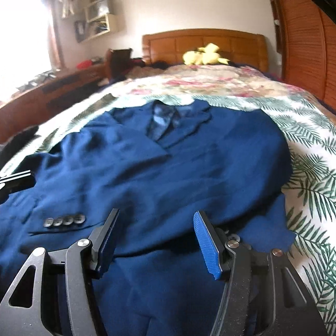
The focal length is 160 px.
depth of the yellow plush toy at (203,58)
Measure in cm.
126.8 centimetres.
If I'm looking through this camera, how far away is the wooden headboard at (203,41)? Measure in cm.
129.1 centimetres.
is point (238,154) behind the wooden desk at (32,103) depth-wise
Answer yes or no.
No.
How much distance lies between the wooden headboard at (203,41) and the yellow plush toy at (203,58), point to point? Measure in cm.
29.6 centimetres.
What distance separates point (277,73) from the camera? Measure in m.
1.249 metres.
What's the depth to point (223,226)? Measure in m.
0.138 metres.
